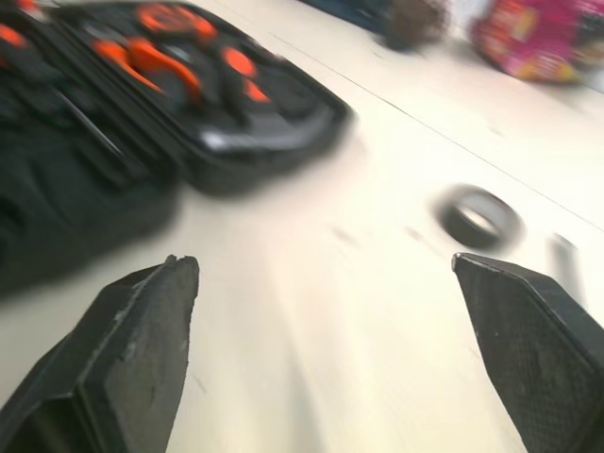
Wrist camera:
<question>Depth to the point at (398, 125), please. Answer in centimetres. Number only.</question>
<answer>34.4</answer>
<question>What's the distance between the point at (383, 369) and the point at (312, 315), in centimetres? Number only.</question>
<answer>4.1</answer>
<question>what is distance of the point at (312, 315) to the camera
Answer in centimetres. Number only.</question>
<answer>18.4</answer>
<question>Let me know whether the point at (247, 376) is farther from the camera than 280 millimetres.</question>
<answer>No</answer>
